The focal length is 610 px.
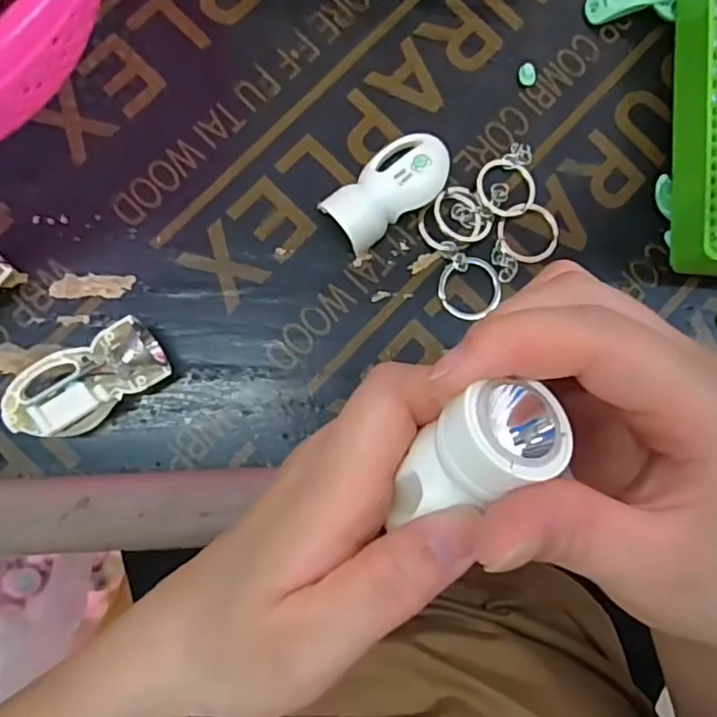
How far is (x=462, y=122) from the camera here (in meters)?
0.300

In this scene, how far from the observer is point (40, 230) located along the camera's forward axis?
29.1 centimetres

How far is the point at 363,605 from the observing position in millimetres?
146

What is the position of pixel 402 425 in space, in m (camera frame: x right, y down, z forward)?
(0.013, 0.018, 0.165)

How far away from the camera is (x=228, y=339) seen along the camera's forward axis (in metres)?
0.289

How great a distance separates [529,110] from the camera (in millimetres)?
300

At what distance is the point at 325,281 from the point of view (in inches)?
11.48

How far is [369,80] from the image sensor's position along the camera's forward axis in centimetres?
30.1

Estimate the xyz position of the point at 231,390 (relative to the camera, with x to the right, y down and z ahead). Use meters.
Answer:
(-0.057, 0.015, 0.285)

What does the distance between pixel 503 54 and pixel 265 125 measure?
124 millimetres

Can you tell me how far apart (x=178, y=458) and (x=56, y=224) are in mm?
122

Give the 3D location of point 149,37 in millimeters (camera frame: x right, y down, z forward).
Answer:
(-98, -153, 301)

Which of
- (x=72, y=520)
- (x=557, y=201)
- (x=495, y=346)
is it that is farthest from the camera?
(x=557, y=201)

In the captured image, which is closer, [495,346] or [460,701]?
[495,346]

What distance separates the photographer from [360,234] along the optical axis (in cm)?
28.3

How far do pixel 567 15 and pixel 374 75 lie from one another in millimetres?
104

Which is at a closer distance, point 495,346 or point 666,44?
point 495,346

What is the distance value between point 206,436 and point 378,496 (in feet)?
0.465

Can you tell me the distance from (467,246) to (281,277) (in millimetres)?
90

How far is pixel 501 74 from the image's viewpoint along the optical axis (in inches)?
11.89

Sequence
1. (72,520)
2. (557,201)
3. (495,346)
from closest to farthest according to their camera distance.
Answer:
(495,346) < (72,520) < (557,201)

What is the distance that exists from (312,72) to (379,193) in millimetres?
75
